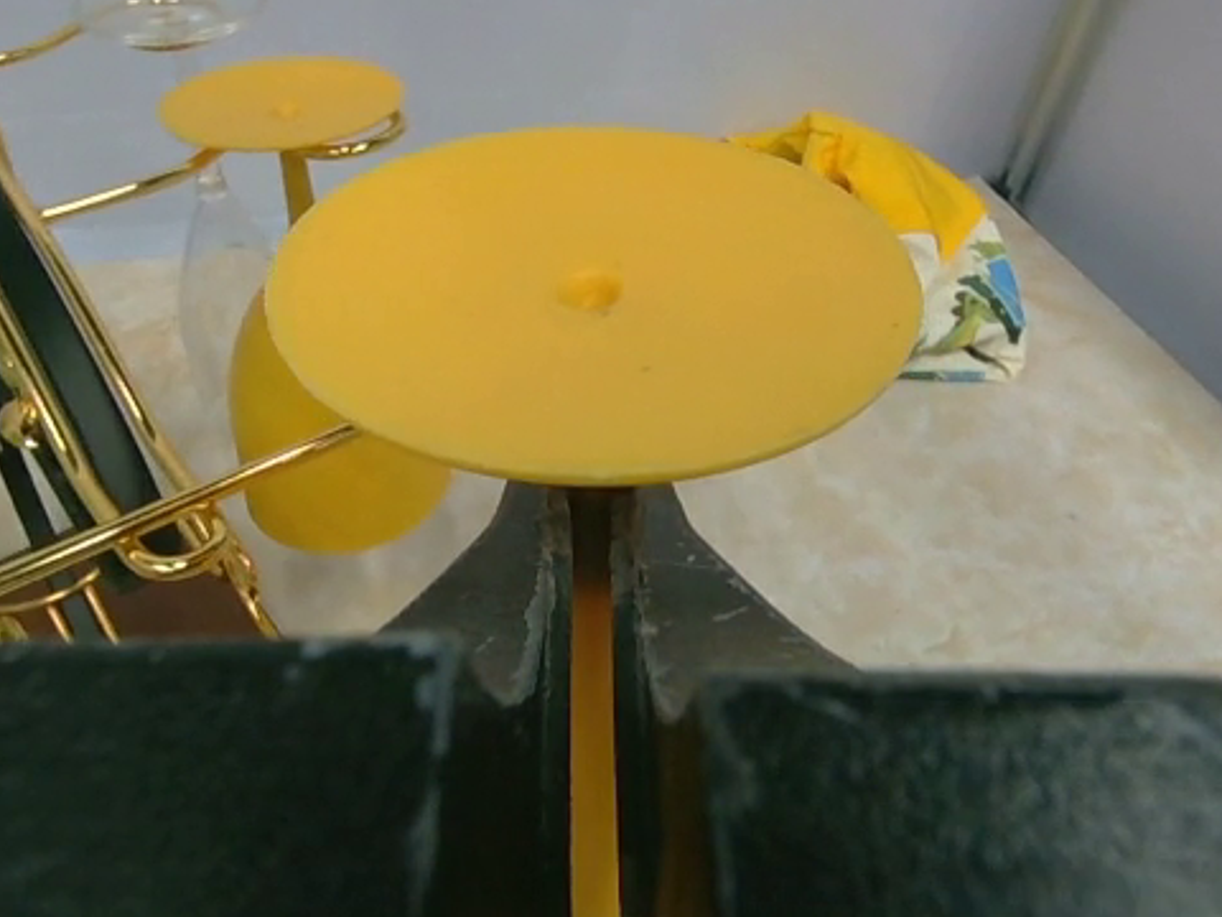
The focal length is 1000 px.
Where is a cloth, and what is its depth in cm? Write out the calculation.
Position in the image: (971, 342)
Edges: (815, 112), (1006, 377)
Size in pixels = √((1006 - 815)² + (377 - 112)²) = 327 px
True size ≈ 22.4 cm
Distance = focal length × true size / size in pixels = 1000 × 22.4 / 327 = 68.5 cm
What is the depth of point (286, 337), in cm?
10.3
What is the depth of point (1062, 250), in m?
0.852
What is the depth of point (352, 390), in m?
0.097
